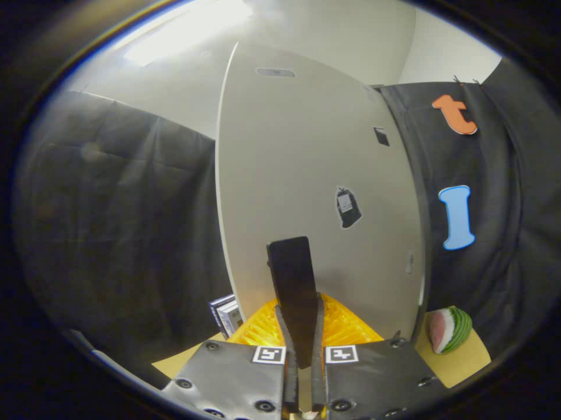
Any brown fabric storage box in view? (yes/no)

No

Where in the image do you see a small blue-and-white box, and how far from the camera (in inches)?

(x=225, y=315), 22.4 inches

how far is it the spot at (x=443, y=178) to the spot at (x=462, y=161)
Answer in inches.

5.2 inches

How far away does the spot at (x=443, y=110) sit from the point where this was shot? Answer in inches.

19.9 inches

